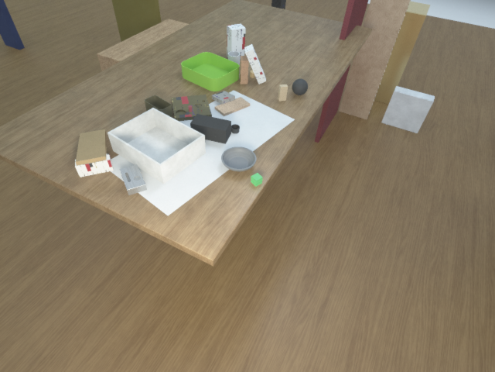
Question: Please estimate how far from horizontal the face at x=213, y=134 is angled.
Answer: 90 degrees.

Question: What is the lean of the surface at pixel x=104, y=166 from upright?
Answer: 0 degrees.

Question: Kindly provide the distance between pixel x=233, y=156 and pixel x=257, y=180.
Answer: 15 cm.

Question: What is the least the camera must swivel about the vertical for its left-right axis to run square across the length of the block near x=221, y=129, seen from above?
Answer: 77 degrees.

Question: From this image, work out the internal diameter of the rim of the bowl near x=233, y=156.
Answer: 10 cm.

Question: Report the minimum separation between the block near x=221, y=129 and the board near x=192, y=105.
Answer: 5 cm.

